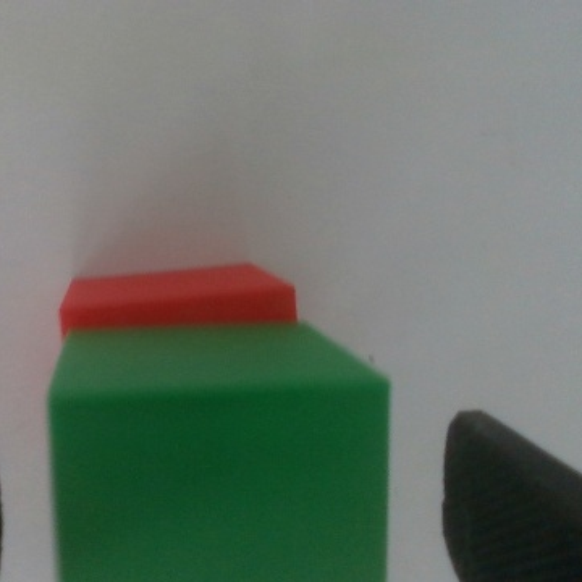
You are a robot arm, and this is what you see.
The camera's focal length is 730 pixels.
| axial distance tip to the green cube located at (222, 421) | 0.01 m. |
